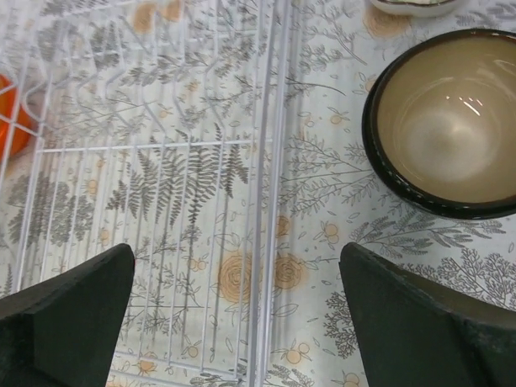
How far forward until the jaws are level with the brown bowl at (476,117)?
Answer: around 0.131 m
How far left or right should I steer the arm to line up with the brown bowl at (476,117)?
Answer: 0.170 m right
